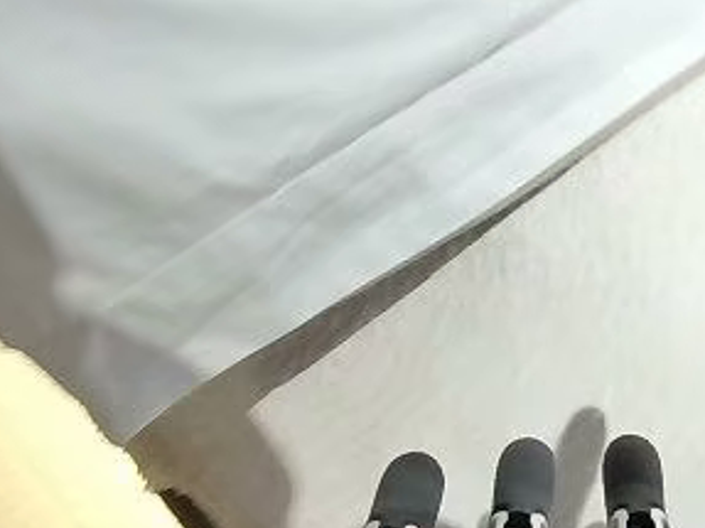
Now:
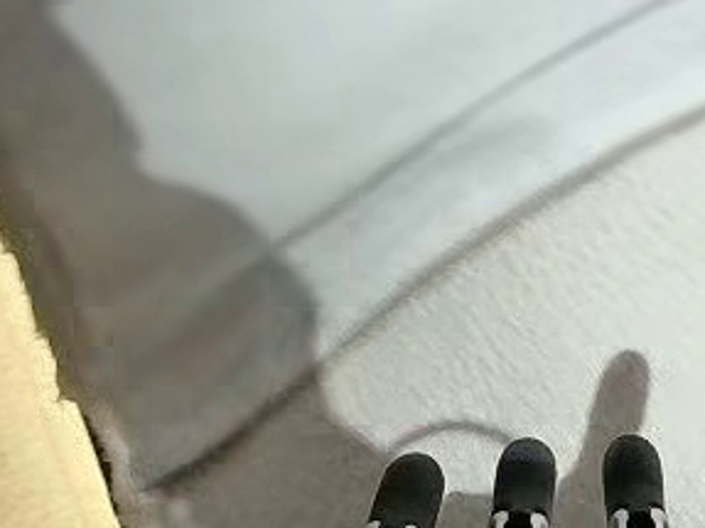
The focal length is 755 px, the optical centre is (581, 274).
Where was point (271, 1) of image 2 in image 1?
[330, 51]
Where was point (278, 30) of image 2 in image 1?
[345, 76]
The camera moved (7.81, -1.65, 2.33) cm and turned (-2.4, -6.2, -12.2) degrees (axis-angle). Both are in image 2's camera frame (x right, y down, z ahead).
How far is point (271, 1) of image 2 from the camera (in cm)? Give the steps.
Same point in image 1: (330, 51)
Lens distortion: small
Corrected for the turn = (330, 51) rotated by (2.4, 6.2, 12.2) degrees = (469, -16)
Parallax in x = 469 - 271 = 198 px
Pixels from centre = 469 - 581 = -112 px
Depth = (focal length * move right - pixels from centre * move ahead) / parallax = (755 * 7.81 - (-112) * 2.33) / 198 = (5896.55 - (-260.96)) / 198 = 6157.51 / 198 = 31.1 cm
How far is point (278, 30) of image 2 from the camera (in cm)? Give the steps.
Same point in image 1: (345, 76)
Lens distortion: small
Corrected for the turn = (345, 76) rotated by (2.4, 6.2, 12.2) degrees = (478, 11)
Parallax in x = 478 - 278 = 200 px
Pixels from centre = 478 - 581 = -103 px
Depth = (focal length * move right - pixels from centre * move ahead) / parallax = (755 * 7.81 - (-103) * 2.33) / 200 = (5896.55 - (-239.99)) / 200 = 6136.54 / 200 = 30.7 cm
